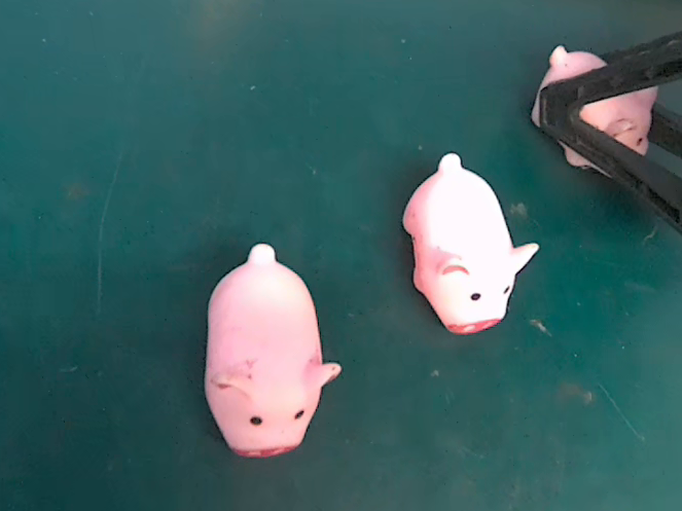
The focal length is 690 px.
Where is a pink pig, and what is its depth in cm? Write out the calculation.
Position in the image: (270, 372)
Opposite edges: (206, 375), (318, 329)
Span in the image = √((318 - 206)² + (375 - 329)²) = 121 px
Real span ≈ 3.0 cm
Depth = focal length × real span / span in the image = 690 × 3.0 / 121 = 17.1 cm
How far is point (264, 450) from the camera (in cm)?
17.8
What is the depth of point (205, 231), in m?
0.208
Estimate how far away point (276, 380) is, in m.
0.174
